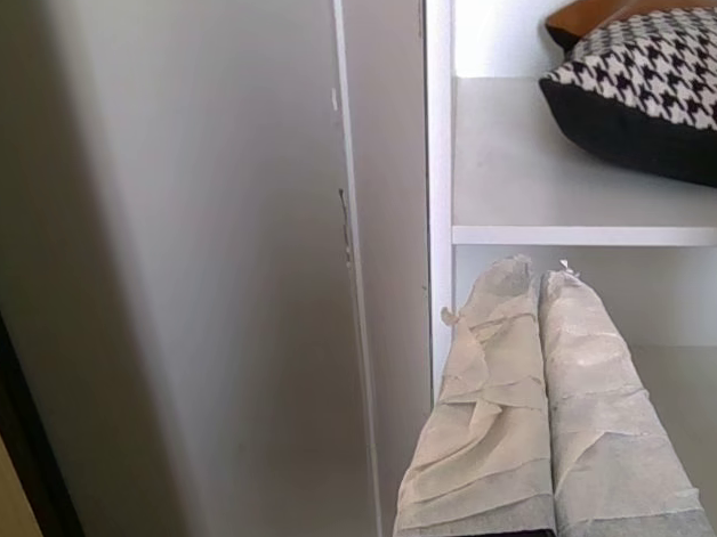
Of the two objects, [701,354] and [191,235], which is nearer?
[191,235]

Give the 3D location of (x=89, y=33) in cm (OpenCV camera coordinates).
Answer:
(-15.1, -13.3, 45.8)

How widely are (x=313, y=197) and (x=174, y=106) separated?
0.098m

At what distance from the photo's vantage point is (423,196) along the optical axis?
0.496 meters

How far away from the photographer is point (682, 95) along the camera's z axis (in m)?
0.607

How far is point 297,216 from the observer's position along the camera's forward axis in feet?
1.647

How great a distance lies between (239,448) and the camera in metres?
0.607

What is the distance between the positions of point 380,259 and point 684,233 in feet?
0.901

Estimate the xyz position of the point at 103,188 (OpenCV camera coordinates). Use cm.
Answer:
(-16.1, -5.0, 50.5)

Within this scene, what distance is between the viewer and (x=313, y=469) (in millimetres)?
611

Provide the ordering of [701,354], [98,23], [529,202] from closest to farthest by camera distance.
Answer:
[98,23] < [529,202] < [701,354]

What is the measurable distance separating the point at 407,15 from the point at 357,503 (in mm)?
393

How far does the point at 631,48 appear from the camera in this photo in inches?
24.71

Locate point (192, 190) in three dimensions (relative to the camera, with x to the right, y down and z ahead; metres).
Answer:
(-0.105, -0.049, 0.499)

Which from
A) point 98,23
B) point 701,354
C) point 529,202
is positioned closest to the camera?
point 98,23

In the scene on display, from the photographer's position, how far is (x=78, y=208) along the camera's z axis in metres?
0.513

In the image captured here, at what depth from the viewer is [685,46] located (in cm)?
63.3

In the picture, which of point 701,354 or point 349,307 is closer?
point 349,307

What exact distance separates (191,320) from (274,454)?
0.136m

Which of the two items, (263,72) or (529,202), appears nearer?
(263,72)

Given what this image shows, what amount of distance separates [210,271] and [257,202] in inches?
2.53

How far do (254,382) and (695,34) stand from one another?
0.484 m

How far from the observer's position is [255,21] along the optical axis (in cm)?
44.5
